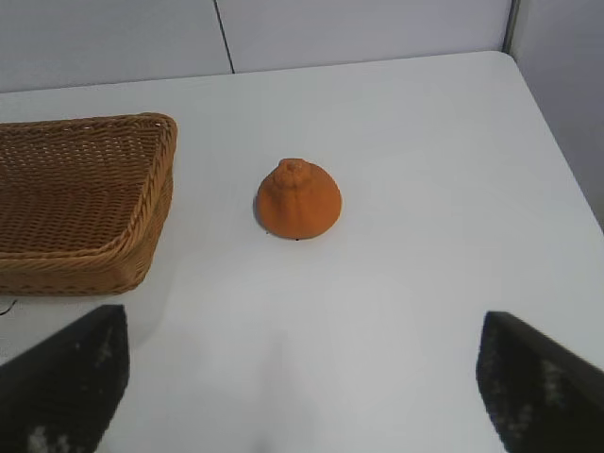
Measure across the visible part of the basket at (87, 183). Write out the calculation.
Physical size ≈ 20.0 cm
Opposite edges: (88, 119), (88, 294)
Size in pixels = 294 − 119 = 175 px
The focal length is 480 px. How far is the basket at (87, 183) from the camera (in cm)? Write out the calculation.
Distance = focal length × physical size ÷ size in pixels = 480 × 20.0 ÷ 175 = 54.9 cm
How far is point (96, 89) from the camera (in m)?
0.813
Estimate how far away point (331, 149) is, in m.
0.654
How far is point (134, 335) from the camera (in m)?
0.475
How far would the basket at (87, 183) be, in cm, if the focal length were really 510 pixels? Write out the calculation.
Distance = focal length × physical size ÷ size in pixels = 510 × 20.0 ÷ 175 = 58.3 cm
